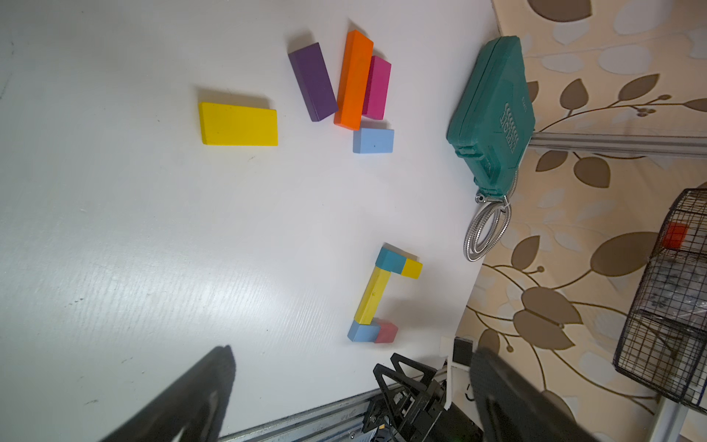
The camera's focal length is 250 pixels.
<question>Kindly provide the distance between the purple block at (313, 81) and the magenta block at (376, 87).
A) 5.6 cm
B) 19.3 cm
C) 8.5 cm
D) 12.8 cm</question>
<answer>C</answer>
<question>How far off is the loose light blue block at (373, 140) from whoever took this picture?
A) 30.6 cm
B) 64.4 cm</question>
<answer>A</answer>
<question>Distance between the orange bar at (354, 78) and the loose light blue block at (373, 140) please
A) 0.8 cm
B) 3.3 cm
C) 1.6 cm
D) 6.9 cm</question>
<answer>D</answer>
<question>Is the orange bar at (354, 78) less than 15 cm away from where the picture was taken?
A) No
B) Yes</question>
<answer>A</answer>
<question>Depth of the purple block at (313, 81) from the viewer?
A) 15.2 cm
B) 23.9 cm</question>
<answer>B</answer>
